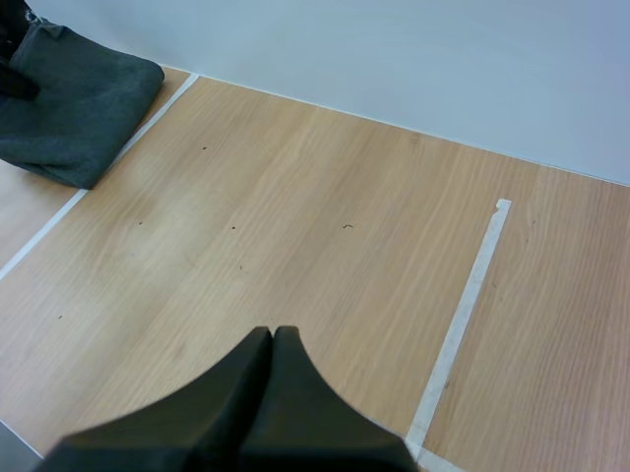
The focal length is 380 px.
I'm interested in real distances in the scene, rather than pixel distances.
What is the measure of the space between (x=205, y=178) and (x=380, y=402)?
30.5 centimetres

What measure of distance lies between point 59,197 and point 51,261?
94 mm

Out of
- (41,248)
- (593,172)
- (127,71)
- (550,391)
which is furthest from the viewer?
(127,71)

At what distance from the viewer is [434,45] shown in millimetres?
339

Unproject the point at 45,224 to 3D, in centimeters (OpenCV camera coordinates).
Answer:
(-31.7, -1.7, 43.8)

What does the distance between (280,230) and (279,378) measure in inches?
12.07

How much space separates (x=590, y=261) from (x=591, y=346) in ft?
0.25

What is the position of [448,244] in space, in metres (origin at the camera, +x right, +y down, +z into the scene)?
(0.120, 0.004, 0.355)

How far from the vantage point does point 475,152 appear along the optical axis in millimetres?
405

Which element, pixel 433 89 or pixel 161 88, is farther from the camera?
pixel 161 88

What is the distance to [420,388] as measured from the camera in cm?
29.4

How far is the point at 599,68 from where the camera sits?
288 mm

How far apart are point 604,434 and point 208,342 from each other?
309 mm

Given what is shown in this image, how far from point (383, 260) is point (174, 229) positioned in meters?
0.22

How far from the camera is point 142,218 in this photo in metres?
0.42

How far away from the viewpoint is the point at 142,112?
0.51 m

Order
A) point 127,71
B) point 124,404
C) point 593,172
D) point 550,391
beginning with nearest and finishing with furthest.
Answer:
1. point 550,391
2. point 124,404
3. point 593,172
4. point 127,71

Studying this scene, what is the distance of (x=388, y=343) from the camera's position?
31.5cm

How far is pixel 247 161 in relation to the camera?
446 mm

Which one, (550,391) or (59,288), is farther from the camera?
(59,288)

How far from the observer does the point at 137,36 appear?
54.8 centimetres

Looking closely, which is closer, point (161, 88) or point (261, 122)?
point (261, 122)

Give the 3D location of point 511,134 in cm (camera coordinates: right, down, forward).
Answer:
(19.1, -10.5, 37.6)
